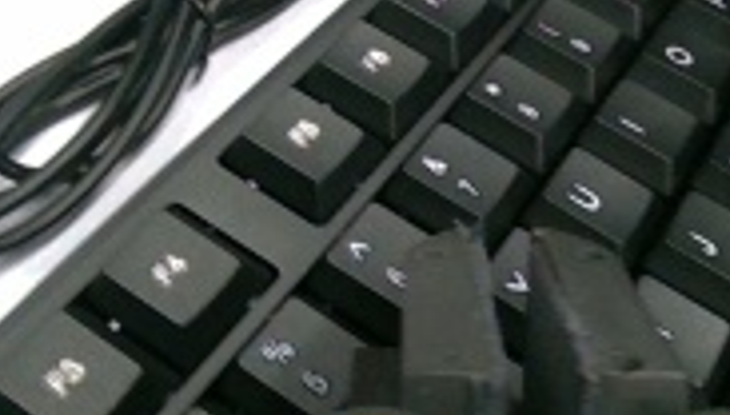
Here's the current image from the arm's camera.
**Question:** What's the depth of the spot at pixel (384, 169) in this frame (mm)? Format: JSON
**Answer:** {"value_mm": 130}

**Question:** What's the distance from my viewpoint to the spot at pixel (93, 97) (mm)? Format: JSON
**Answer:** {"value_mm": 155}

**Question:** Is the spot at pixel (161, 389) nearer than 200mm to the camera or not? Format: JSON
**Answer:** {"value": true}

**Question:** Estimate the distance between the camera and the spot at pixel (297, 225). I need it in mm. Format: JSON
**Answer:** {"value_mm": 124}

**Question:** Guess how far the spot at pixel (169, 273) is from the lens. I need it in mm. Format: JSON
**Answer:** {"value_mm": 114}

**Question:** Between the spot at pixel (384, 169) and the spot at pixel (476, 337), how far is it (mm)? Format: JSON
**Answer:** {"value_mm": 56}

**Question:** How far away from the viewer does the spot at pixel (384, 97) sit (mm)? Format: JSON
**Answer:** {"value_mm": 133}

